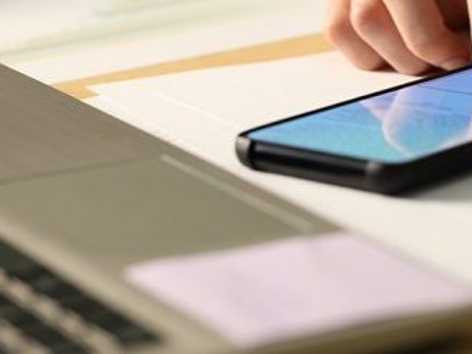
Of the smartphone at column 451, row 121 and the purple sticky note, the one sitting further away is the smartphone.
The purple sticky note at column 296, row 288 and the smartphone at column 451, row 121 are 169mm apart.
